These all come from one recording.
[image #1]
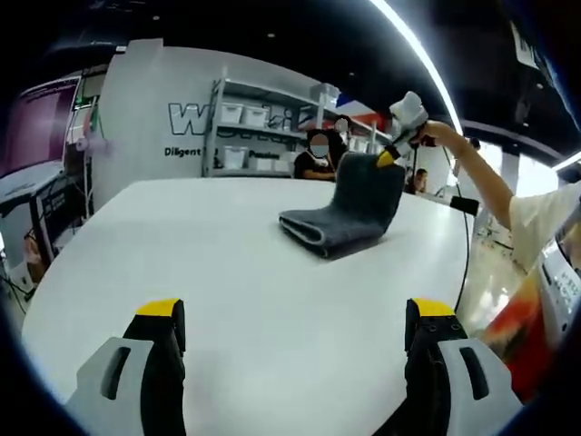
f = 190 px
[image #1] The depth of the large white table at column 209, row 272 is 0.22 m.
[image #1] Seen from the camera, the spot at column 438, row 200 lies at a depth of 2.46 m.
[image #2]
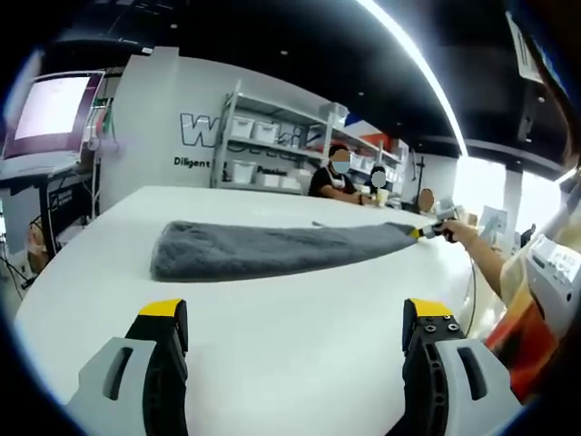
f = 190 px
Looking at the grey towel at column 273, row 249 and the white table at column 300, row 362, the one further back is the grey towel.
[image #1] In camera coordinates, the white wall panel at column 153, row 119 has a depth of 1.79 m.
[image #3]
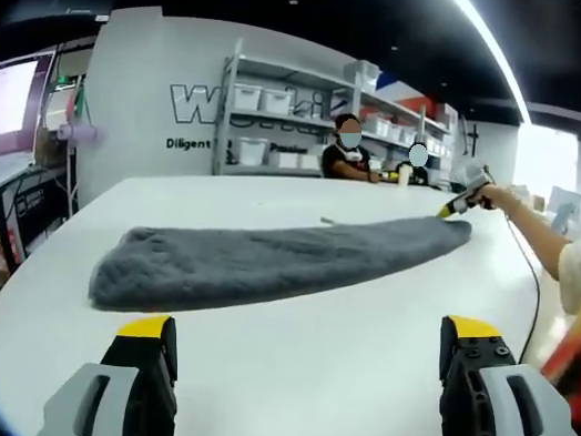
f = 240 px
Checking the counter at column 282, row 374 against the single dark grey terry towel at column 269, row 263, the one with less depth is the counter.
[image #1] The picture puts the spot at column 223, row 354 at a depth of 0.11 m.
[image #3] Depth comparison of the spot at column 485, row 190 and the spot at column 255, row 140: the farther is the spot at column 255, row 140.
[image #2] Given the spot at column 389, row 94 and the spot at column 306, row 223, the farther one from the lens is the spot at column 389, row 94.
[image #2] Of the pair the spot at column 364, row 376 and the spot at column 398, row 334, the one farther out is the spot at column 398, row 334.
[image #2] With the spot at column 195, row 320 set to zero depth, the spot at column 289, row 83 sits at 2.65 m.
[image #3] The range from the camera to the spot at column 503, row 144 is 3.81 m.
